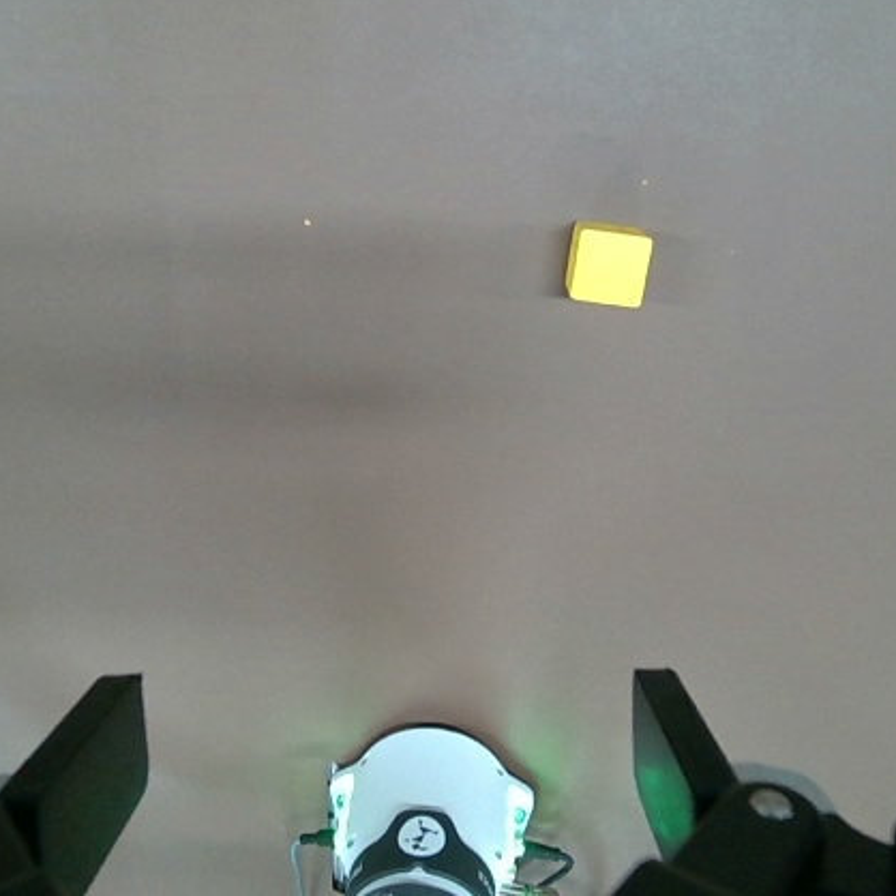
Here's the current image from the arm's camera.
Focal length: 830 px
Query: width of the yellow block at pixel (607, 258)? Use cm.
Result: 5.2 cm, roughly.
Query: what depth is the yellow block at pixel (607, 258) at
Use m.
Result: Its depth is about 0.562 m.
